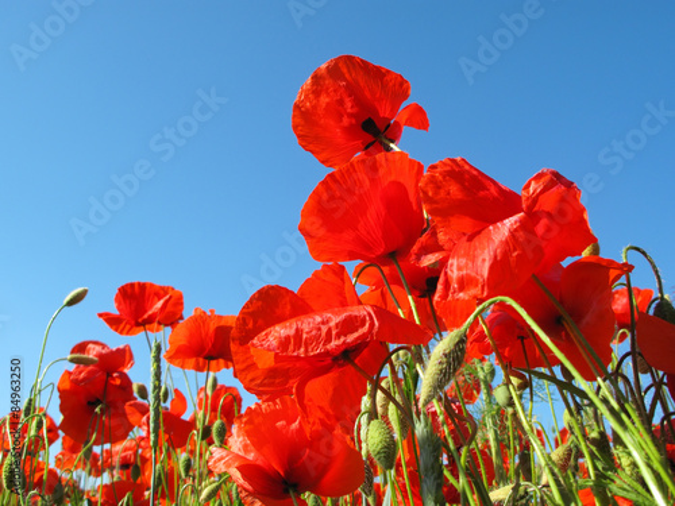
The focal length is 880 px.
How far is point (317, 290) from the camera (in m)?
0.316
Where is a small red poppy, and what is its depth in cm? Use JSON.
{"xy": [353, 111], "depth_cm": 36.3}
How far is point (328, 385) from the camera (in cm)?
31.5
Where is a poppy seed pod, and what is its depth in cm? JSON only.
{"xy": [443, 366], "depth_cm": 23.7}
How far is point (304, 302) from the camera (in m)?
0.311
